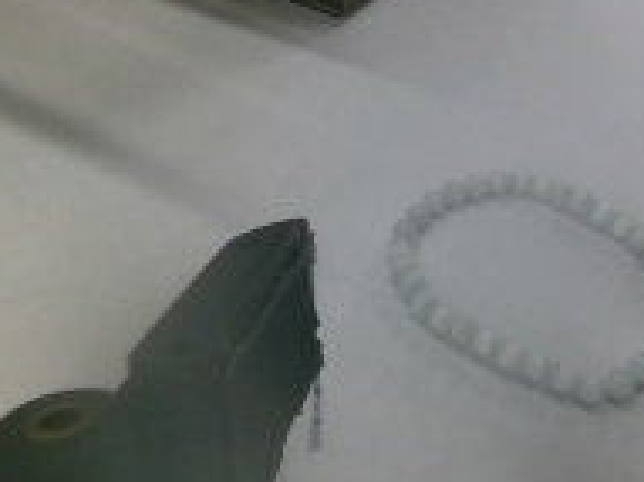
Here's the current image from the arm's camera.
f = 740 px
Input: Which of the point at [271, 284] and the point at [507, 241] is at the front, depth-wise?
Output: the point at [271, 284]
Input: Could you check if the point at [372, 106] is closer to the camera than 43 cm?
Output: yes
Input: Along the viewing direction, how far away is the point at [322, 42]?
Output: about 23.7 cm
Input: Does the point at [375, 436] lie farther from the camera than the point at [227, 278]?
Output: yes
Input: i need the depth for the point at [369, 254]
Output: about 17.6 cm
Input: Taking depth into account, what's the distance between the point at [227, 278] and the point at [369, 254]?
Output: about 9.2 cm
